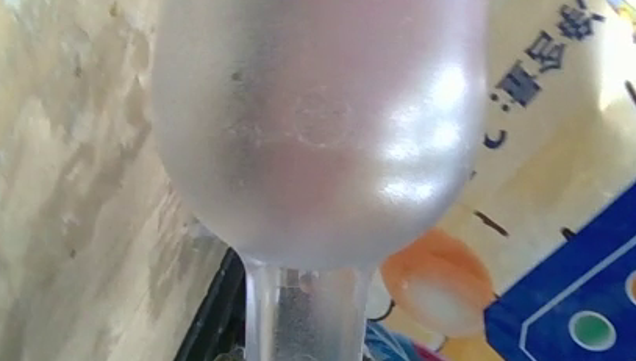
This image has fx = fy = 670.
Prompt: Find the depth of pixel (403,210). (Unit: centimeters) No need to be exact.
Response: 10 centimeters

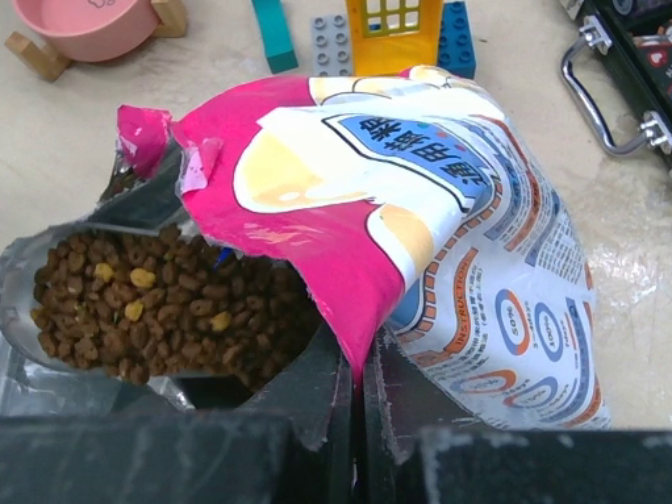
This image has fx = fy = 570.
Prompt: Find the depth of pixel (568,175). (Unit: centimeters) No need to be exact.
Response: 45 centimeters

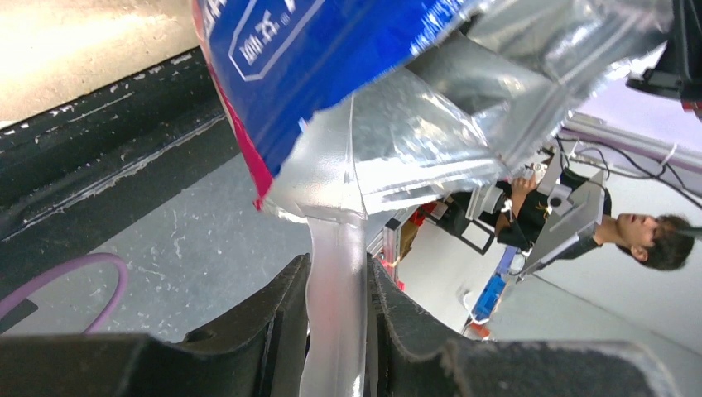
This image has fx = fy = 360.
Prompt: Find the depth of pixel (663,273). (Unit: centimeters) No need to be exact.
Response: 237 centimeters

